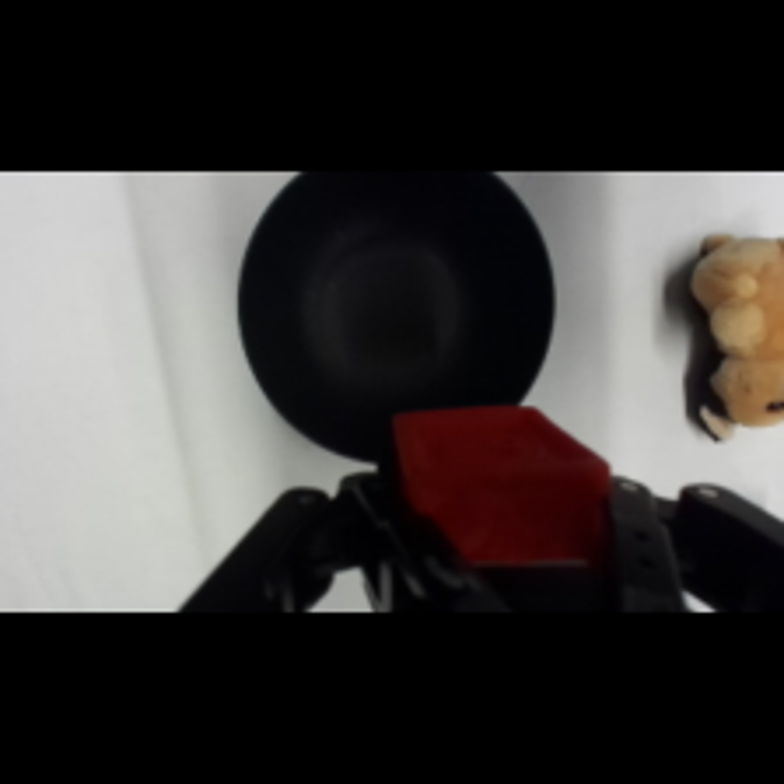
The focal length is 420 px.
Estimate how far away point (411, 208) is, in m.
0.26
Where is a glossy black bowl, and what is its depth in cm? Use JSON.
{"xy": [369, 299], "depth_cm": 28.0}
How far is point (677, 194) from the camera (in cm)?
28.8
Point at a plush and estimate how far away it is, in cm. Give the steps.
Position in the image: (740, 285)
Edge pixels: (738, 239), (738, 425)
Size in pixels = 425 − 239 = 186 px
Physical size ≈ 11.9 cm
Depth = focal length × physical size / size in pixels = 420 × 11.9 / 186 = 26.9 cm
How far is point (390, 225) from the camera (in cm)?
26.8
